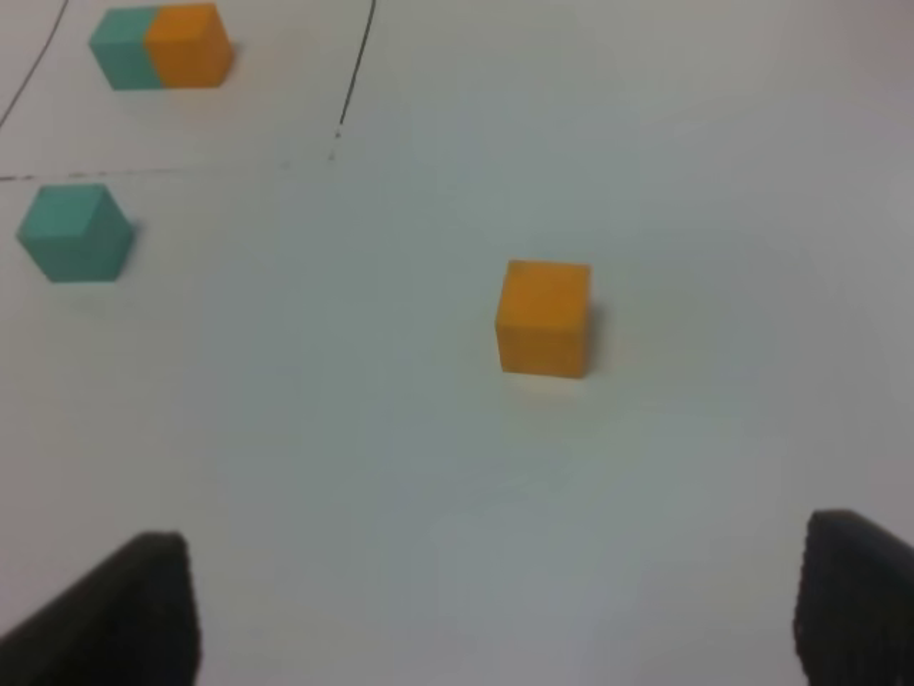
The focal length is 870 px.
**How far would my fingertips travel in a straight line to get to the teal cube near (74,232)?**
419 mm

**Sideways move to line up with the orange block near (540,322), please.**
42 mm right

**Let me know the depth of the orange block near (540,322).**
393 mm

